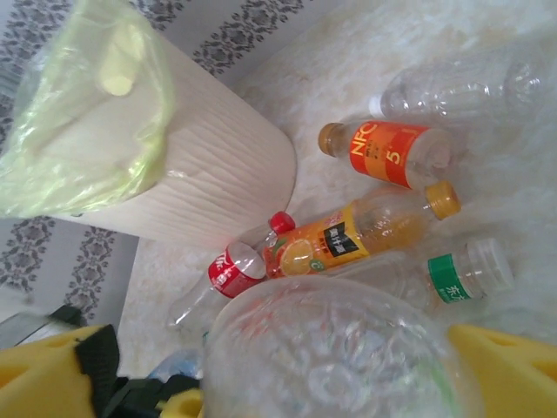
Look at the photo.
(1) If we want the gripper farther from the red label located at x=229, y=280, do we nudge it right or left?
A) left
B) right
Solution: B
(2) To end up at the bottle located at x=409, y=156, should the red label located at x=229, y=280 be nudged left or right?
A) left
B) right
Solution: B
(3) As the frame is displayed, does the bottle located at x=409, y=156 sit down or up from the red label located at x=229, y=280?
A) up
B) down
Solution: A
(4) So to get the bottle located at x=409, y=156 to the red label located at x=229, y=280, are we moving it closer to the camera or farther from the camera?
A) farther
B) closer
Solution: A
